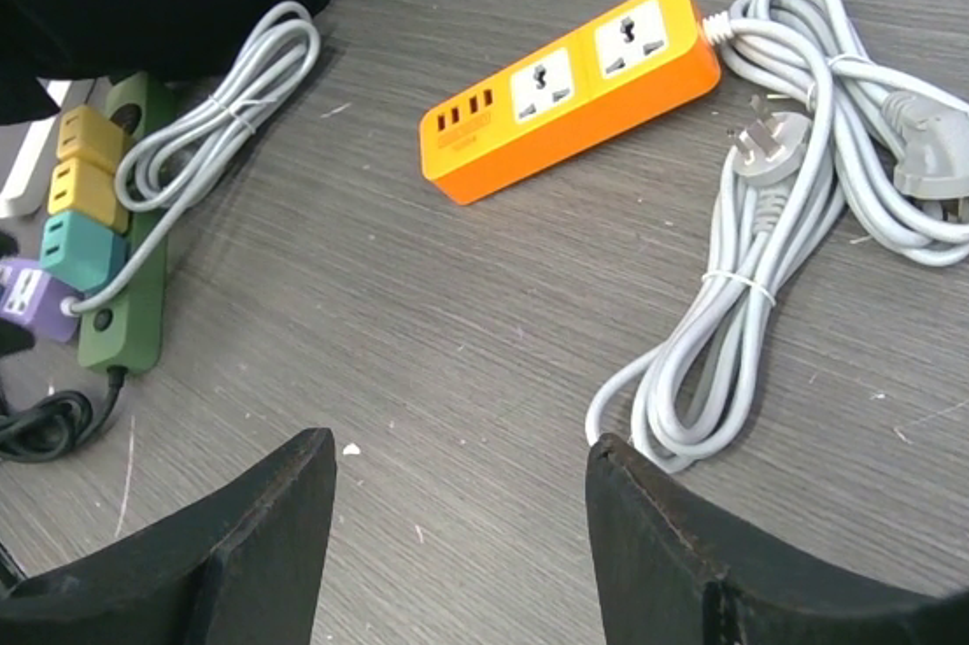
Operator: If a visual-servo error is the teal plug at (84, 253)'s pixel position minus the orange power strip at (631, 63)'s, does the x part of that error point right or left?
Robot: left
Operator: Hauling the teal plug over to the orange power strip at (631, 63), which side of the teal plug is the trailing side, left or right?
Robot: left
Operator: Seen from the wrist camera, if the arm fetches the green power strip at (116, 337) and brings it back to the gripper's starting point, is the trip out a move to the left?
Robot: yes
